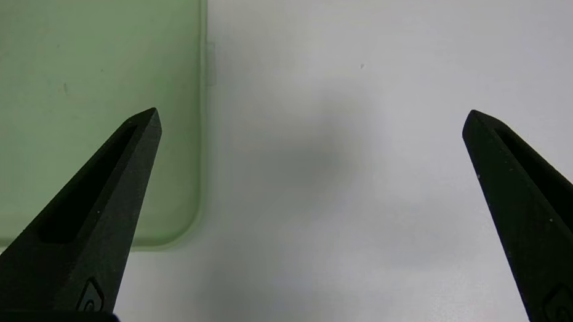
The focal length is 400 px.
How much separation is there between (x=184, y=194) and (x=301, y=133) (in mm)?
87

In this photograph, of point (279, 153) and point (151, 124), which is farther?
point (279, 153)

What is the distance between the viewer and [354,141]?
26.0 cm

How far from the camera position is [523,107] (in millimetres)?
251

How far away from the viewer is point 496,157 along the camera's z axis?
10.1cm

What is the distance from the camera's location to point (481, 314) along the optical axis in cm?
24.3

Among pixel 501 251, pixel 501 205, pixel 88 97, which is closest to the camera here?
pixel 501 205

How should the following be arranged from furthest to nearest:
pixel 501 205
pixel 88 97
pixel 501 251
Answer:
1. pixel 88 97
2. pixel 501 251
3. pixel 501 205

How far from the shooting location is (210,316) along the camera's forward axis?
25.9cm

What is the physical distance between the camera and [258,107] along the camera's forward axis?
0.881 feet

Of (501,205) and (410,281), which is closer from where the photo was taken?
(501,205)

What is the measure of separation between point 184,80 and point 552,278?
9.57 inches

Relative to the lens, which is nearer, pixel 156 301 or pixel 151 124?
pixel 151 124

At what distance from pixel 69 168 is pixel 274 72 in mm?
159

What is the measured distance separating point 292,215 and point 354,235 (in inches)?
1.62

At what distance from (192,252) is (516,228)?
0.691ft

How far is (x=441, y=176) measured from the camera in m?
0.252

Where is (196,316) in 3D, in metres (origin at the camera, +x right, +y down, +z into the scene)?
(-0.058, 0.100, 0.260)

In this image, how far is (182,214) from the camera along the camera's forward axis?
0.265m

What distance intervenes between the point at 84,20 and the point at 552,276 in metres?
0.315

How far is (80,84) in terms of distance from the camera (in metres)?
0.281

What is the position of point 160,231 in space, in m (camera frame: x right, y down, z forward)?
(-0.084, 0.047, 0.265)

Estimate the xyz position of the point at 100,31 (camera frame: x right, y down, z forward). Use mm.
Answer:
(-136, -95, 284)
